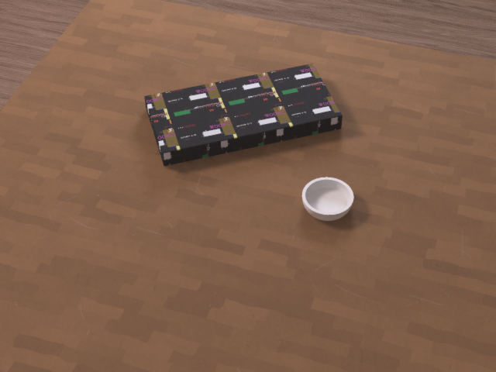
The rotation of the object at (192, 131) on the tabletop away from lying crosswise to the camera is 16 deg.
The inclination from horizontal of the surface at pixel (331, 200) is 0 deg.
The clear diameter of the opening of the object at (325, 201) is 5 cm.
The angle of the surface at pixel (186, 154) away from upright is 0 deg.
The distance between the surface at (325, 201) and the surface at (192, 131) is 18 cm.
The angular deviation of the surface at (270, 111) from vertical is 90 deg.
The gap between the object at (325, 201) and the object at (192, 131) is 8 cm.
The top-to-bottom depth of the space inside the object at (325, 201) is 1 cm.
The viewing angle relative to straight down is 44 deg.
